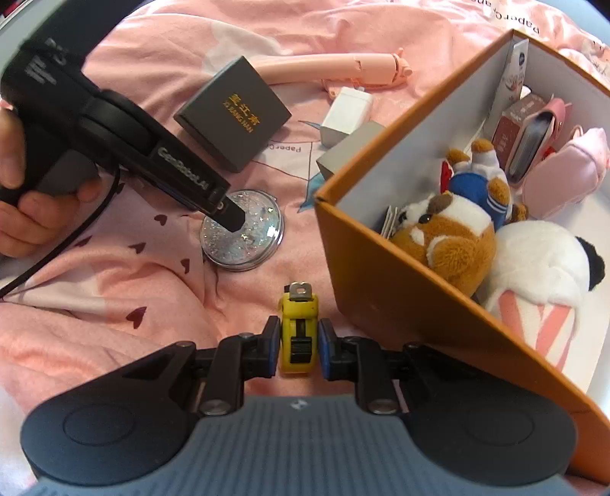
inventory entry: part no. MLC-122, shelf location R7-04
How far apart, point to point, are the orange box located at (400, 301) and the spot at pixel (270, 96), in centimeters?
21
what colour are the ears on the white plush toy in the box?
the ear that shows is black.
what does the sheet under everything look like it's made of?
it looks like soft, wrinkled fabric.
how far away is the point located at (299, 328) from the camera in this shot
Report lengths in centimeters.
13
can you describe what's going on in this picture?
a black gripper is closed around a small yellow object above a pink patterned cloth. an open box on the right holds soft toys and a few other items, while some small boxes and a round glittery item lie on the cloth. on the left, a hand is holding a dark device with a cable.
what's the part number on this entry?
the part number is MLC-122.
camera distance: the spot at pixel (270, 96) less than the orange box located at (400, 301)? Answer yes or no.
no
